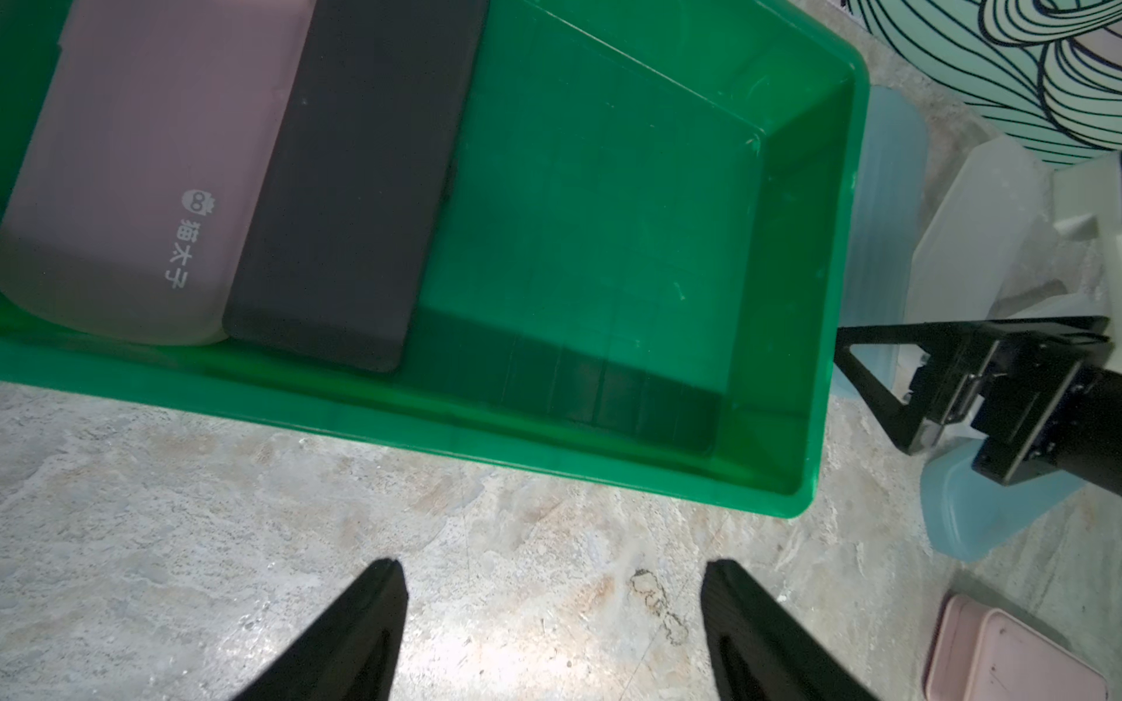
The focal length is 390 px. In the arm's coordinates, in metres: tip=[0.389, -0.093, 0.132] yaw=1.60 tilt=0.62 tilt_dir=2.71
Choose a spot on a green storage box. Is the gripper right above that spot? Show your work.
Green storage box: pixel (621, 344)
Going straight down, the gripper lands at: (487, 471)
Error right in the image ≈ 0.078 m
Error up in the image ≈ 0.066 m
Image right, in the arm's axes = (cos(yaw), sin(yaw)) = (cos(1.60), sin(1.60)) = (-0.029, 1.000)
Image up, in the arm's axes = (-sin(yaw), cos(yaw)) = (-1.000, -0.029)
Move = error right * image right + error up * image up = 0.078 * (-0.029, 1.000) + 0.066 * (-1.000, -0.029) = (-0.068, 0.076) m
Target = tip + move = (0.389, -0.093) + (-0.068, 0.076) = (0.321, -0.017) m
Length of the move = sqrt((-0.068)^2 + 0.076^2) = 0.102 m
Lined up (within 0.02 m)? 0.102 >= 0.02, so no
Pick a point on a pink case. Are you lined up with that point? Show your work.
Pink case: pixel (995, 660)
Going straight down, the gripper lands at: (487, 471)
Error right in the image ≈ 0.390 m
Error up in the image ≈ -0.156 m
Image right, in the arm's axes = (cos(yaw), sin(yaw)) = (cos(1.60), sin(1.60)) = (-0.029, 1.000)
Image up, in the arm's axes = (-sin(yaw), cos(yaw)) = (-1.000, -0.029)
Move = error right * image right + error up * image up = 0.390 * (-0.029, 1.000) + (-0.156) * (-1.000, -0.029) = (0.145, 0.395) m
Target = tip + move = (0.389, -0.093) + (0.145, 0.395) = (0.534, 0.302) m
Length of the move = sqrt(0.145^2 + 0.395^2) = 0.421 m
Lined up (within 0.02 m)? 0.421 >= 0.02, so no
